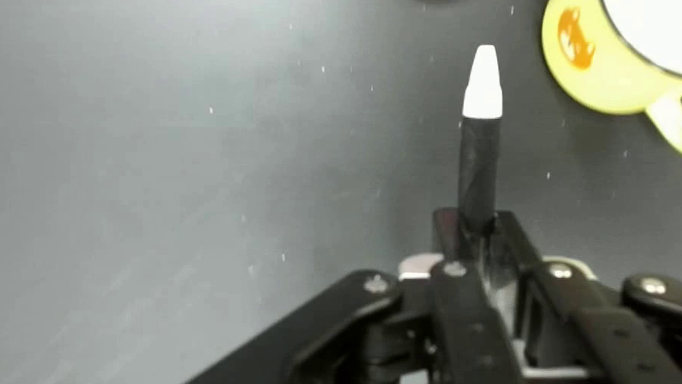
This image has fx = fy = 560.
is pixel (511, 203) nearer to camera compared to the pen at (480, 159)
Reply YES or NO.
Answer: NO.
Range to pixel (522, 375), in millimetres? Just the number.
Answer: 86
Tell me how much more distant pixel (610, 204) is than pixel (515, 286). Use millimetres. Just the number.
Answer: 162
